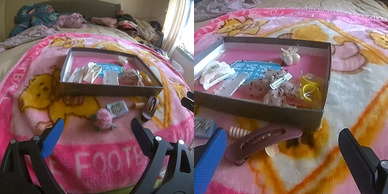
camera range to the white bow-shaped clip at (290, 55) = 35.2 cm.
the surface at (290, 189) depth from viewpoint = 18.3 cm.
viewer distance to the long brown barrette at (264, 143) = 20.0 cm.
depth reading for the blue printed card at (254, 69) = 34.8 cm.
the surface at (286, 40) observed depth = 39.5 cm.
farthest of the surface at (275, 52) and the pink cartoon blanket at (378, 77) = The surface at (275, 52).
